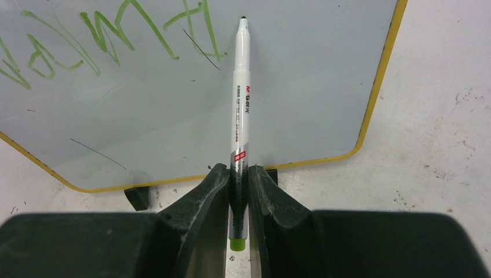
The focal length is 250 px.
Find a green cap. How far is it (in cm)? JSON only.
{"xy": [237, 243], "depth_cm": 12.0}
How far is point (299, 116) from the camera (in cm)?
20.2
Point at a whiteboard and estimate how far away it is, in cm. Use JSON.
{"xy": [116, 92], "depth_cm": 17.4}
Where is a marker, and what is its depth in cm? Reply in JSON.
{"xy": [241, 89], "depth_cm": 13.8}
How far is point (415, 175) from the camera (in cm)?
25.6
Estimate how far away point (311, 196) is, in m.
0.262
